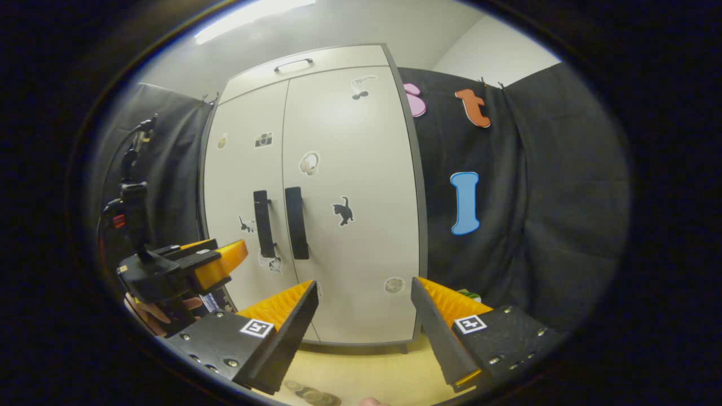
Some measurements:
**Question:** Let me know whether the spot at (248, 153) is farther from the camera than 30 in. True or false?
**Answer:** false

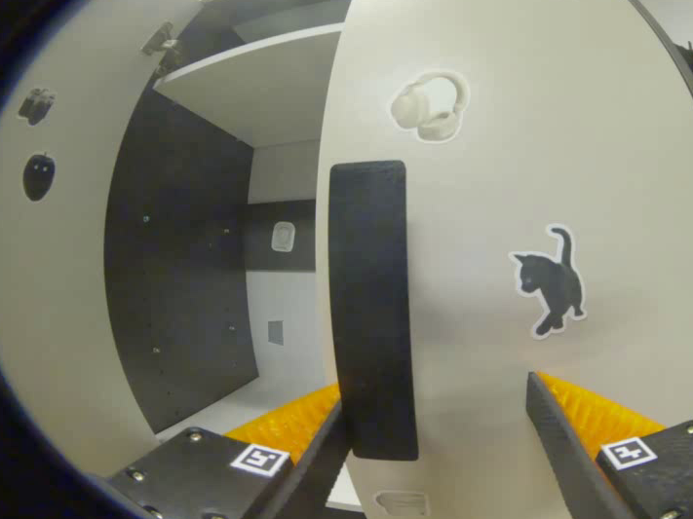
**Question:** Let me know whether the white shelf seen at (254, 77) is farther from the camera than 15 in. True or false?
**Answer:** false

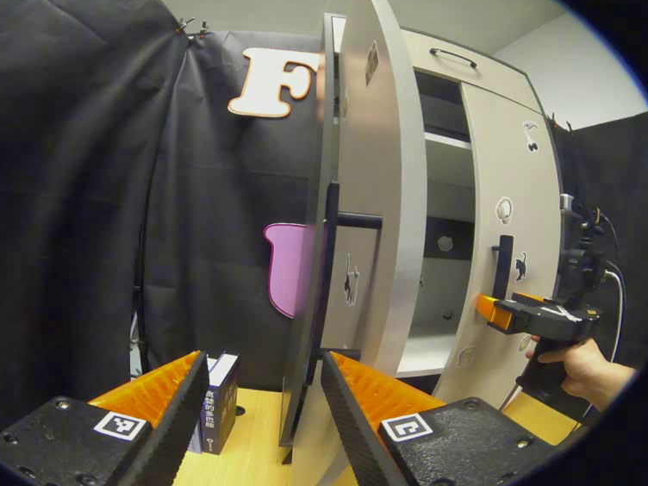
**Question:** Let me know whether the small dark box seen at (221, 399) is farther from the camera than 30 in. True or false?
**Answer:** false

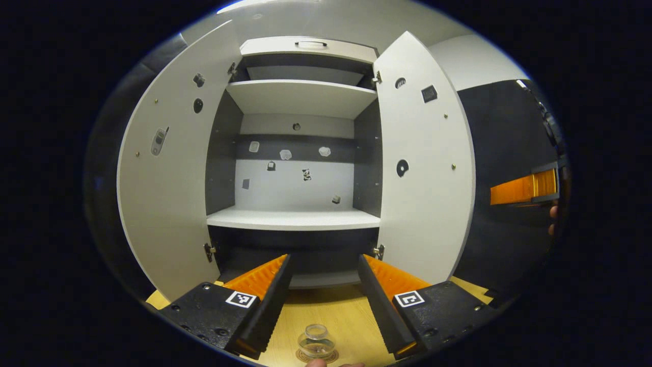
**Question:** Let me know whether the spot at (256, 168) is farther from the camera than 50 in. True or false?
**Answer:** false

